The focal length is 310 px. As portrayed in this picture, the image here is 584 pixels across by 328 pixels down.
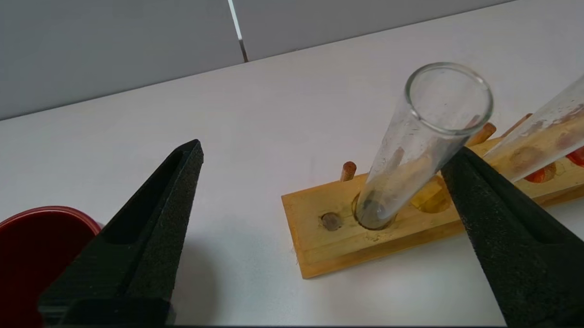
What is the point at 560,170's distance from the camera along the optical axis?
0.17 metres

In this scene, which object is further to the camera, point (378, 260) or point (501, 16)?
point (501, 16)

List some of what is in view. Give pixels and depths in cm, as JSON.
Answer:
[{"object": "dark red cup", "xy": [28, 258], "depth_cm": 18.6}]

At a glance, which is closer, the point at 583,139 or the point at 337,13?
the point at 583,139

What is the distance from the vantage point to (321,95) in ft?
0.99

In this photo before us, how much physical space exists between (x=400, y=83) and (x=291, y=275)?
0.21m

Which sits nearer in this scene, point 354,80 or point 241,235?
point 241,235

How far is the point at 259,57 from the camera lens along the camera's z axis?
32.4cm

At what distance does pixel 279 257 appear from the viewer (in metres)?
0.24

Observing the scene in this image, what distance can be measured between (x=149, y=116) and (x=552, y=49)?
0.41 meters

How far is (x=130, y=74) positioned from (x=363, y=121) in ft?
0.75

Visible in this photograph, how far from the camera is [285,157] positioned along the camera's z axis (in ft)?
0.90

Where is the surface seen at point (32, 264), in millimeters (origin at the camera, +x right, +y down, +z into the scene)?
(-157, 60, 189)

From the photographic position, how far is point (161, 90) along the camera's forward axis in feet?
1.04

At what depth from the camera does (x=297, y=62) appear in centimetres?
32.2

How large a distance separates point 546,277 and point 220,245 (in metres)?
0.21

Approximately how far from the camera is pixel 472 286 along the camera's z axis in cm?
22.2

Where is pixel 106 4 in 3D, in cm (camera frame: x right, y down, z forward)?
(-14.0, -12.2, 23.4)
